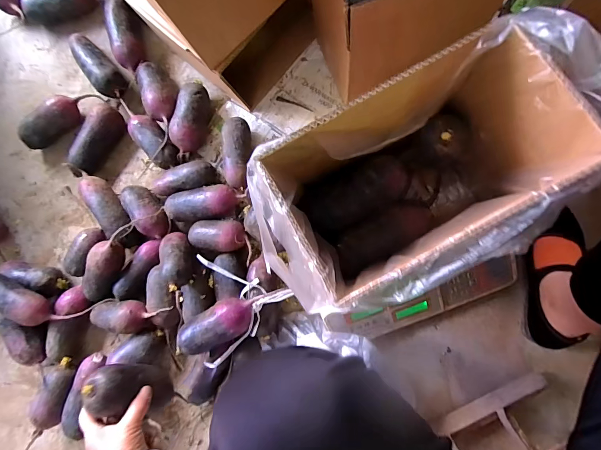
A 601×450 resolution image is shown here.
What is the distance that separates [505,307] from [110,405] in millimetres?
620

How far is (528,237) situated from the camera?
258mm

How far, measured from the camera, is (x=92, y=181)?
630 mm

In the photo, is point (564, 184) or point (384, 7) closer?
point (564, 184)

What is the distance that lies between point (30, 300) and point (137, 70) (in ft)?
1.539

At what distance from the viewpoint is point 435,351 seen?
0.583 metres

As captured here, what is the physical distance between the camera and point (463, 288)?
551mm

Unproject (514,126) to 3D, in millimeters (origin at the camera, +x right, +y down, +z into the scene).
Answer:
(215, -99, 342)

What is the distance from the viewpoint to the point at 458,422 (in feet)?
1.767

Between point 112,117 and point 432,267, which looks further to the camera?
point 112,117

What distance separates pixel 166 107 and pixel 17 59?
40.9cm

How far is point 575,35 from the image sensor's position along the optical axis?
0.261m

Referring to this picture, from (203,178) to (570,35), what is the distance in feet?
1.740

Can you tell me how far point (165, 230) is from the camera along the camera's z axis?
635mm

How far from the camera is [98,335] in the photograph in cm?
70.3

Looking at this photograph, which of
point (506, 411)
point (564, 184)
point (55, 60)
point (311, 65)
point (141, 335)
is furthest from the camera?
point (55, 60)

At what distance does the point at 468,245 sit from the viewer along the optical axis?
267 millimetres

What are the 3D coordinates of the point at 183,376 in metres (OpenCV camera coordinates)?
(-0.217, 0.280, 0.628)

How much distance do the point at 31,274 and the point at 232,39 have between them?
562mm

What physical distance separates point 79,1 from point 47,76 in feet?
0.568

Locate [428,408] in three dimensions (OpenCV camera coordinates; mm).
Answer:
(217, 313, 578)

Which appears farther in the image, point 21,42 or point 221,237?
point 21,42

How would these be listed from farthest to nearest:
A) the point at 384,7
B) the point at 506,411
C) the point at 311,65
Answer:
the point at 311,65, the point at 506,411, the point at 384,7
